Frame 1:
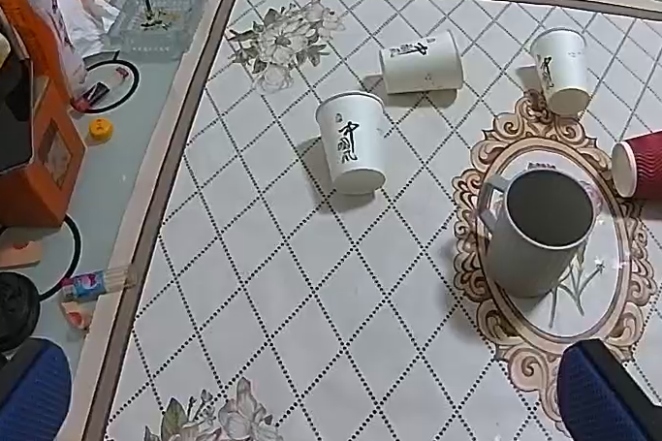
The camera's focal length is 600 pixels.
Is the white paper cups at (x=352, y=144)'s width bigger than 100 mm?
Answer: Nope.
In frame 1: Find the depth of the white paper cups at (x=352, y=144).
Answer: Around 590 mm.
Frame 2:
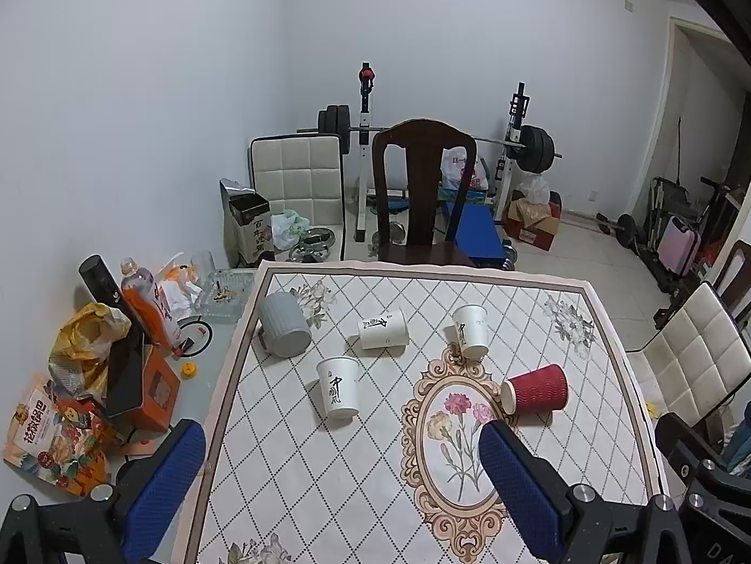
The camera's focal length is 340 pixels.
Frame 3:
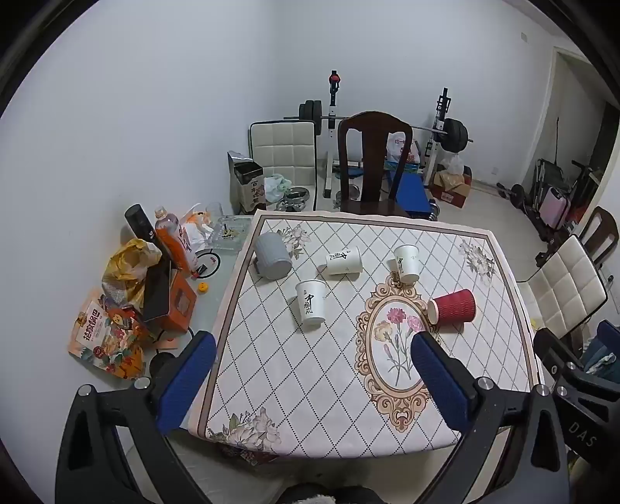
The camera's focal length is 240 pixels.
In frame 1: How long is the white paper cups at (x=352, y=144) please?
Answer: Around 108 mm.
